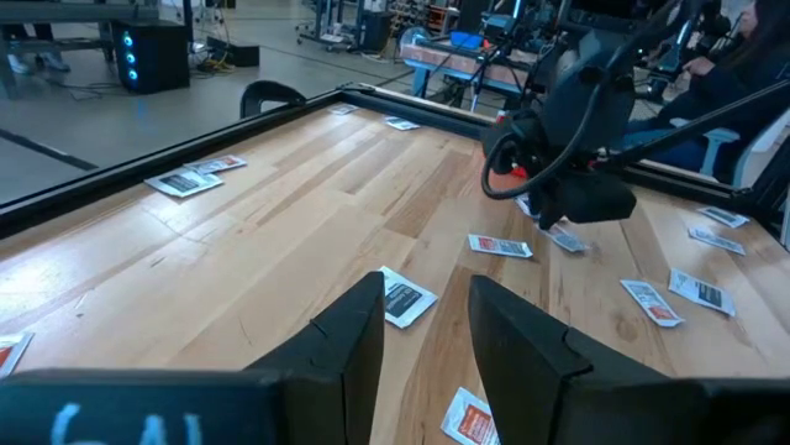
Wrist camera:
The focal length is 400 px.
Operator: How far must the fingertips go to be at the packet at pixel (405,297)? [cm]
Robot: approx. 22.2cm
